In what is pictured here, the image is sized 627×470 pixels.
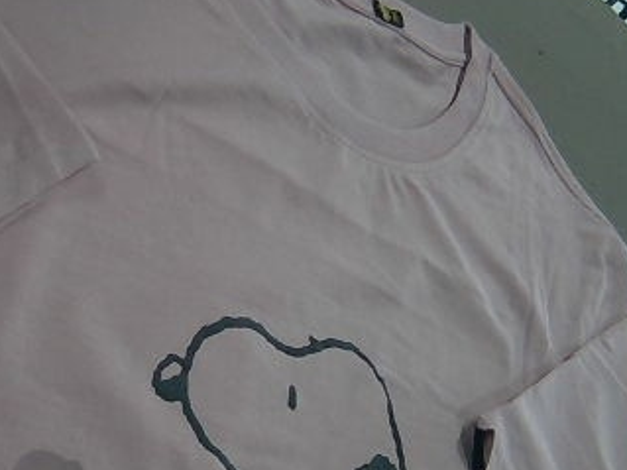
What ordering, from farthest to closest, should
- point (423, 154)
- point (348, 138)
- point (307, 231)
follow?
point (423, 154), point (348, 138), point (307, 231)

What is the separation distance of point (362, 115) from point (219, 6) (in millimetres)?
81

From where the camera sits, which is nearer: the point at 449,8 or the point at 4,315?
the point at 4,315

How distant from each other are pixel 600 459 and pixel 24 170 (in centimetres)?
31.1

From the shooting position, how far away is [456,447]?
0.385 m

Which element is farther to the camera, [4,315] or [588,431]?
[588,431]

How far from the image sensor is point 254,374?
0.321 meters

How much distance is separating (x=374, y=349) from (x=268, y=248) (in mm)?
63

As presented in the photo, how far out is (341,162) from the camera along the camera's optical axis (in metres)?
0.388

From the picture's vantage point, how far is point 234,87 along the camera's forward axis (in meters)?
0.357

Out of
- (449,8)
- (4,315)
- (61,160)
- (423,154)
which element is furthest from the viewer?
(449,8)

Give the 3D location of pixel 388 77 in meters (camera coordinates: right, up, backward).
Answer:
(0.033, 0.071, -0.430)

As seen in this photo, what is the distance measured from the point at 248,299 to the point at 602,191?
286mm

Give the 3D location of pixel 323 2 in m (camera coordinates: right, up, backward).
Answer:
(0.003, 0.100, -0.411)

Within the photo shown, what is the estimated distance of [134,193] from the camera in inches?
12.11

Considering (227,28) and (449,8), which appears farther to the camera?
(449,8)

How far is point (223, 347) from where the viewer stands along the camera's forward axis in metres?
0.315

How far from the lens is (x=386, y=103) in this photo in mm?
422

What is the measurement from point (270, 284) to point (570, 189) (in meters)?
0.235

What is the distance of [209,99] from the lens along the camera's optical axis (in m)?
0.346

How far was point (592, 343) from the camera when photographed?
0.476 metres

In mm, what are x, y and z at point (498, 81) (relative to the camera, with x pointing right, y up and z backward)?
(93, 77, -491)

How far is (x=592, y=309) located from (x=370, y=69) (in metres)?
0.178
